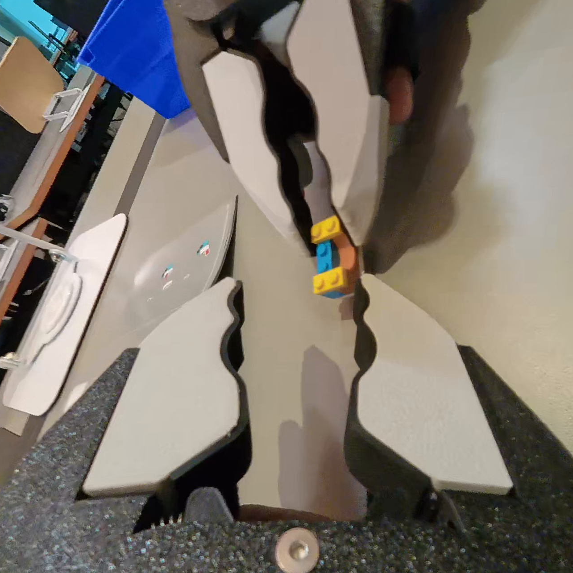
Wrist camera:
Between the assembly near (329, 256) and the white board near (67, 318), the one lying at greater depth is the white board.
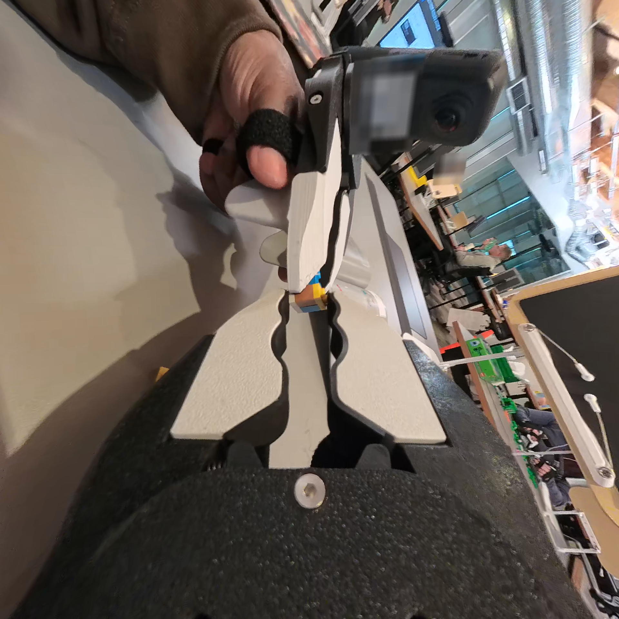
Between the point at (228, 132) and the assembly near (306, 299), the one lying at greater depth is the point at (228, 132).
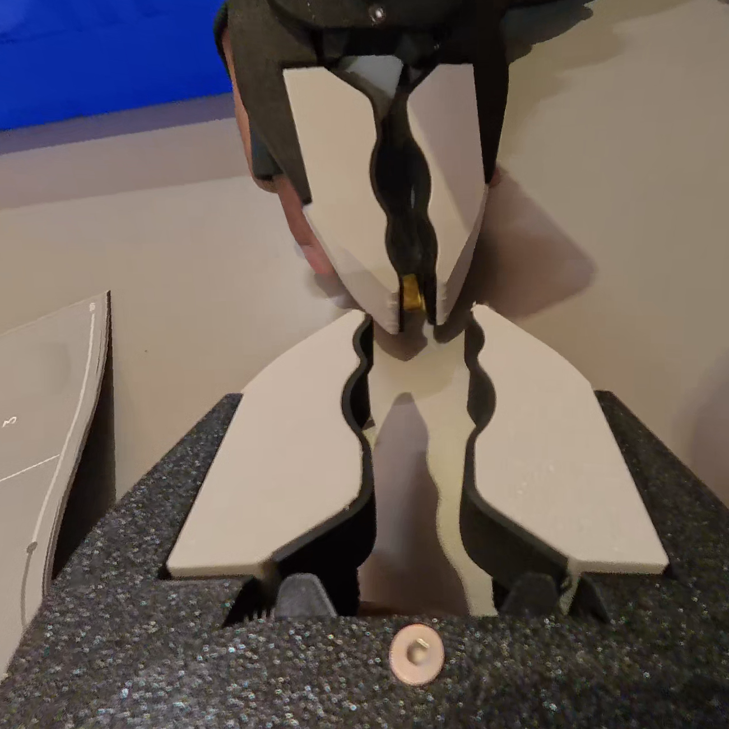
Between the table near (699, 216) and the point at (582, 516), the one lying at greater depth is the table near (699, 216).
